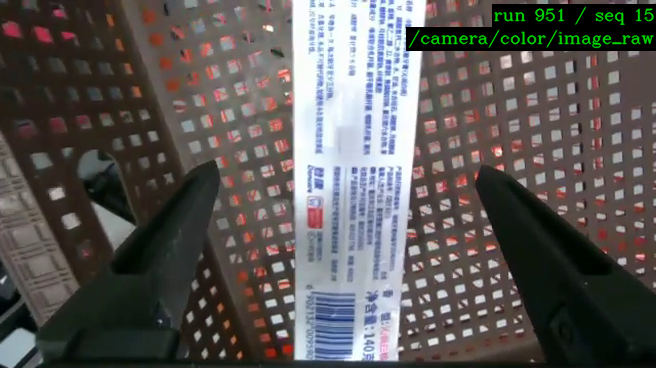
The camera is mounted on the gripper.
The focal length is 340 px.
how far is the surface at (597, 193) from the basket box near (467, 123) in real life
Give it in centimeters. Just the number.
8.9
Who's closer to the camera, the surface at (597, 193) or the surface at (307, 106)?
surface at (307, 106)
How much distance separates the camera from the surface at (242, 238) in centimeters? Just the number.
18.9
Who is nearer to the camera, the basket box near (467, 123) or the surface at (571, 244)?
surface at (571, 244)
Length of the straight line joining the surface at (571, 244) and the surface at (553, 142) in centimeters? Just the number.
12.0
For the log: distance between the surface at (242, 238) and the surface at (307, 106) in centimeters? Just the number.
10.5
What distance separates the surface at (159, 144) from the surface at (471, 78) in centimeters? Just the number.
16.2
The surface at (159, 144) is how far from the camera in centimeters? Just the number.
16.7
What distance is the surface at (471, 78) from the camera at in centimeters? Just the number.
17.1
